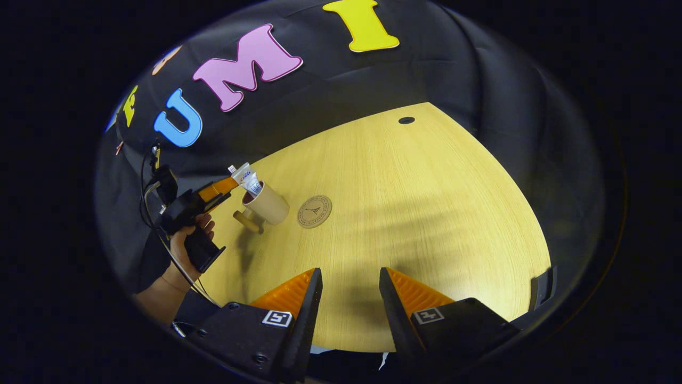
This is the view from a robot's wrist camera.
Q: Pixel <318, 324> — depth? (Unit: cm)
A: 20
Q: What is the distance between the camera and pixel <365, 211>? (Unit: cm)
A: 32
Q: Distance of pixel <255, 291> from the lens? (Unit: cm)
A: 29
Q: As seen in the photo, which lies farther from the camera: pixel <262, 126> or pixel <407, 95>?
A: pixel <262, 126>
